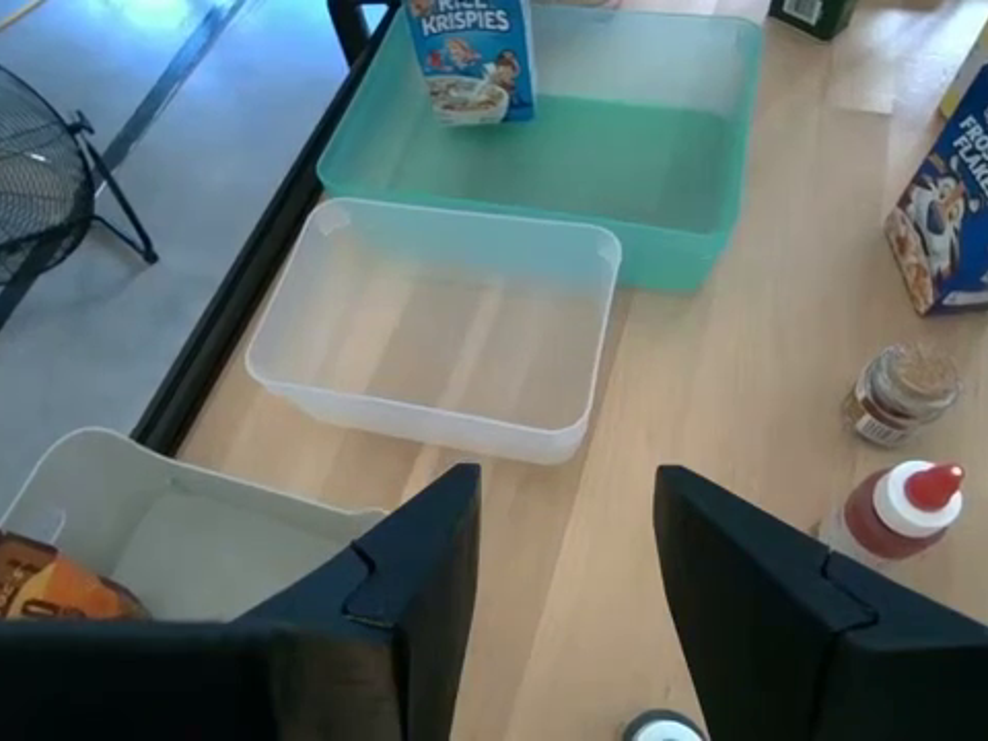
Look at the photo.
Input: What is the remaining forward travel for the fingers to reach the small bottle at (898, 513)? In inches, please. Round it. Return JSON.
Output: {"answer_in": 5}
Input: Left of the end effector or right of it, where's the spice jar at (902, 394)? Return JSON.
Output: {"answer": "right"}
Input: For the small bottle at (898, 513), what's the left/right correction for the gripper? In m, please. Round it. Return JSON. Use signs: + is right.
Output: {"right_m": 0.14}
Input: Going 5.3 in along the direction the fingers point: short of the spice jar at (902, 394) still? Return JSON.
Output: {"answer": true}
